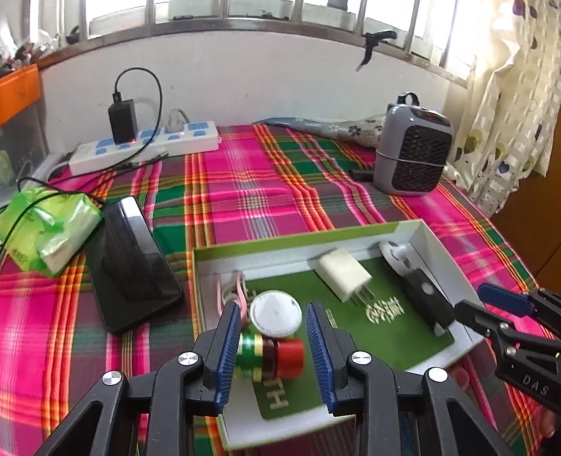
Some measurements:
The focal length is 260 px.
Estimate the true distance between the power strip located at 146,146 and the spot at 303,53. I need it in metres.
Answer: Around 0.340 metres.
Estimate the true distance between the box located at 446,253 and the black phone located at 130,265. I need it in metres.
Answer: Around 0.304 metres.
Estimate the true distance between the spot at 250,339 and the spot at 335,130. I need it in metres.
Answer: Around 0.414 metres.
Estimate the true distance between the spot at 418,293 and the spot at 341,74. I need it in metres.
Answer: Around 0.464 metres.
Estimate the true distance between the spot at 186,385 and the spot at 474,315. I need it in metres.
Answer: Around 0.186 metres.
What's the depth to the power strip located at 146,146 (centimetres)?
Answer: Maybe 34.0 centimetres.
